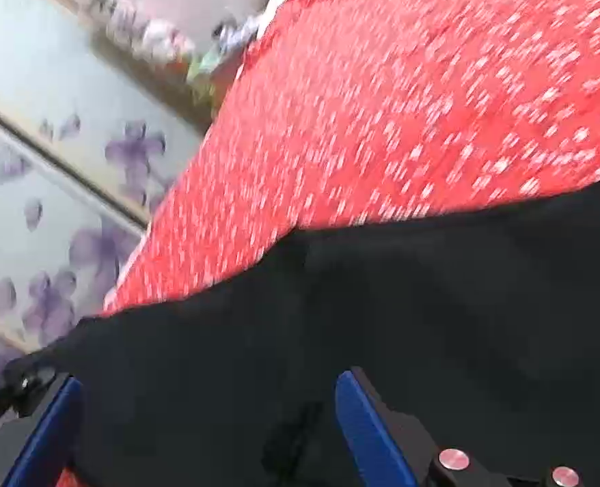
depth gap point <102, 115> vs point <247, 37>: 0.30 metres.
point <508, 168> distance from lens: 0.27 metres.
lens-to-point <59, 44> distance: 1.77 metres.
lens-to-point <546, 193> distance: 0.23 metres.
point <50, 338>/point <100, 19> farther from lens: Point <100, 19>.
